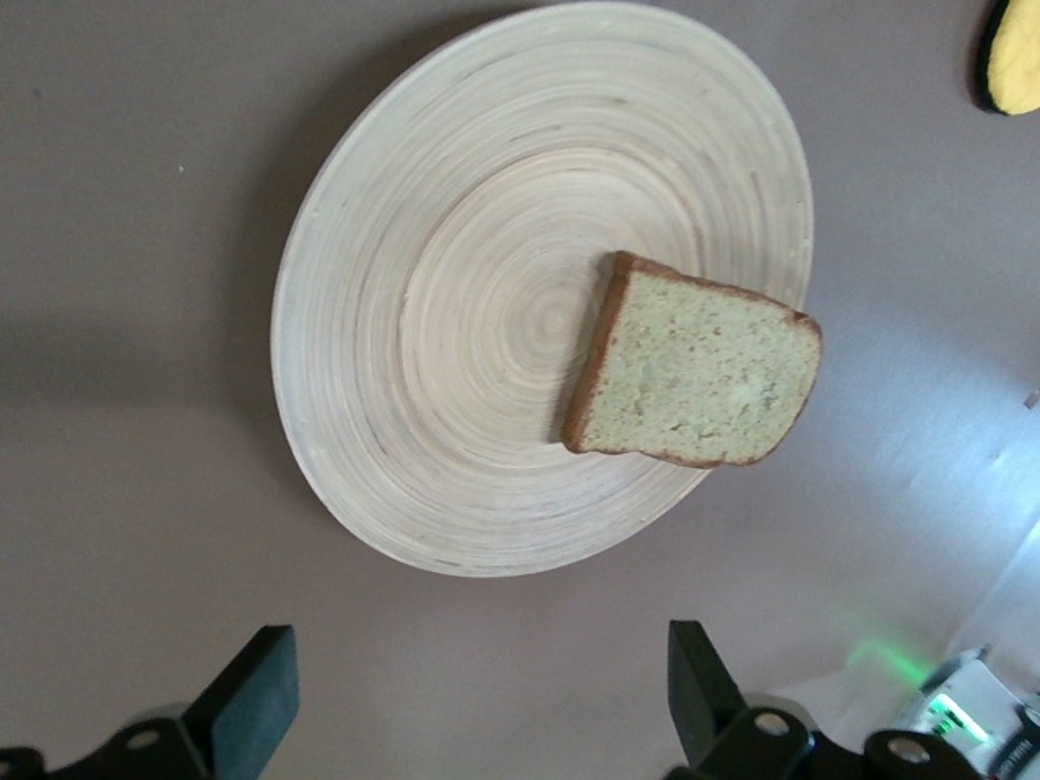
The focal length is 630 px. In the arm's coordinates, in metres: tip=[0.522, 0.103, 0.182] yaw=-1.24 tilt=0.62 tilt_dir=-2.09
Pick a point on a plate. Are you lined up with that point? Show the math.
Plate: pixel (564, 137)
Going straight down, the gripper lands at: (352, 376)
Error right in the image ≈ 0.114 m
Error up in the image ≈ 0.092 m
Image right, in the arm's axes = (cos(yaw), sin(yaw)) = (cos(-1.24), sin(-1.24)) = (0.325, -0.946)
Image up, in the arm's axes = (-sin(yaw), cos(yaw)) = (0.946, 0.325)
Move = error right × image right + error up × image up = 0.114 × (0.325, -0.946) + 0.092 × (0.946, 0.325) = (0.124, -0.078) m
New position = tip + move = (0.522, 0.103) + (0.124, -0.078) = (0.646, 0.025) m
Distance to move = √(0.124² + (-0.078)²) = 0.146 m
Lined up (within 0.02 m)? 0.146 ≥ 0.02, so no
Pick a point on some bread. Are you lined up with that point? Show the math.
Bread: pixel (699, 374)
Going straight down, the gripper lands at: (352, 376)
Error right in the image ≈ 0.189 m
Error up in the image ≈ -0.040 m
Image right, in the arm's axes = (cos(yaw), sin(yaw)) = (cos(-1.24), sin(-1.24)) = (0.325, -0.946)
Image up, in the arm's axes = (-sin(yaw), cos(yaw)) = (0.946, 0.325)
Move = error right × image right + error up × image up = 0.189 × (0.325, -0.946) + (-0.040) × (0.946, 0.325) = (0.024, -0.192) m
New position = tip + move = (0.522, 0.103) + (0.024, -0.192) = (0.546, -0.089) m
Distance to move = √(0.024² + (-0.192)²) = 0.193 m
Lined up (within 0.02 m)? 0.193 ≥ 0.02, so no
